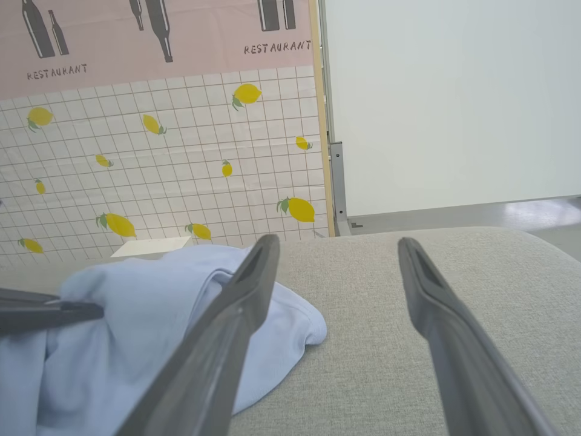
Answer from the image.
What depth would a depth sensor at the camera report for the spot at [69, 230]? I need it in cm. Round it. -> Roughly 106 cm.
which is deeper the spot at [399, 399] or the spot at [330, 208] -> The spot at [330, 208].
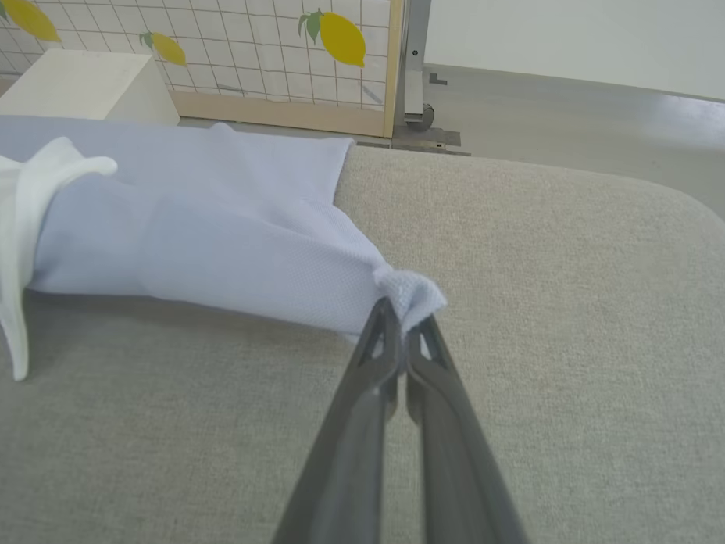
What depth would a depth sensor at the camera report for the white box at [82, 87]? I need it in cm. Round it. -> Roughly 71 cm.
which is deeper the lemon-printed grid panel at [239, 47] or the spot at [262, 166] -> The lemon-printed grid panel at [239, 47].
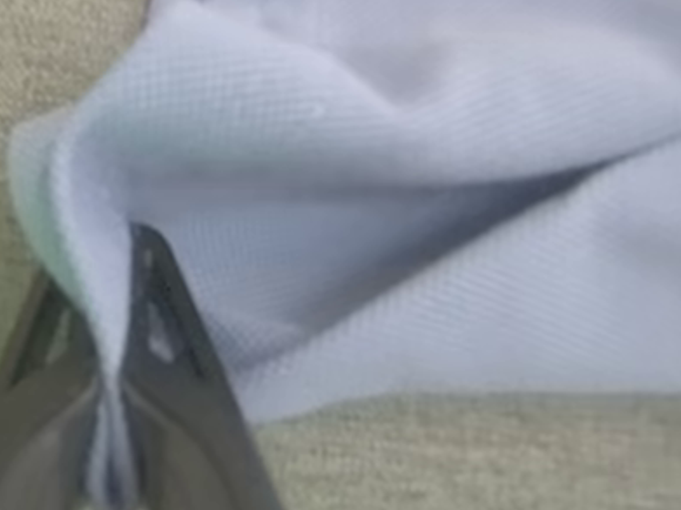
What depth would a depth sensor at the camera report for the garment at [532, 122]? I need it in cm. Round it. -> Roughly 11 cm.
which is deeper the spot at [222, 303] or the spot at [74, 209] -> The spot at [222, 303].
